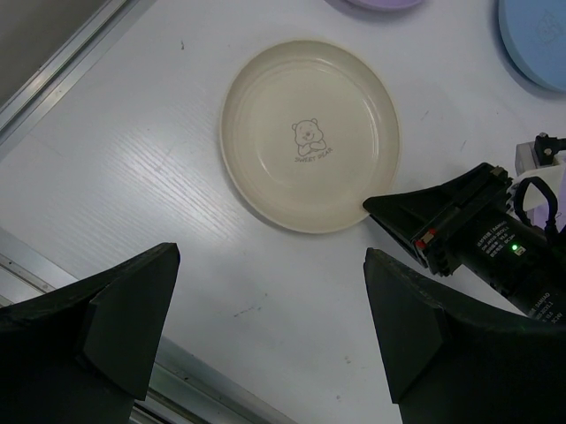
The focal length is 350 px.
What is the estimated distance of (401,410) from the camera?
0.10 meters

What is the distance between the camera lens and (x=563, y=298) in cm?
23.8

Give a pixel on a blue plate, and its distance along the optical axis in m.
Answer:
(539,45), 0.465 m

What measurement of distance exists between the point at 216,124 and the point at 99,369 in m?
0.30

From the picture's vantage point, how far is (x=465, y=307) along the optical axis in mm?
81

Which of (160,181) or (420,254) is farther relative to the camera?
(160,181)

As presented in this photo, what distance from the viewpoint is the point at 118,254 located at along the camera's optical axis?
0.33 meters

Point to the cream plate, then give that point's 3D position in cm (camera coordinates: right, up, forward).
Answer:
[310, 132], at (3.0, 9.0, 37.9)

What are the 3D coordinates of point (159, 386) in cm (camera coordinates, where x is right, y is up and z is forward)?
(-12.0, -16.7, 33.5)

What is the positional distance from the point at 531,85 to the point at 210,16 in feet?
1.41

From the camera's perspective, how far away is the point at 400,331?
4.03 inches

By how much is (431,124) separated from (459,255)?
19.4 centimetres

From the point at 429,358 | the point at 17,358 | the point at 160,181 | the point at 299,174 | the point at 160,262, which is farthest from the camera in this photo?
the point at 299,174

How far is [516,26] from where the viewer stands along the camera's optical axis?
452 mm

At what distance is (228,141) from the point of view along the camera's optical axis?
0.36 m

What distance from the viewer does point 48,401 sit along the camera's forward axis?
0.07m

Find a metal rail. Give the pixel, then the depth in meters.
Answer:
(53, 265), 0.314 meters

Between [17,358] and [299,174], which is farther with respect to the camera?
[299,174]

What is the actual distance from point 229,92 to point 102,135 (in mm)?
129

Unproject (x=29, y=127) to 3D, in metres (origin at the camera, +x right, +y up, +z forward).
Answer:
(-0.233, 0.081, 0.316)
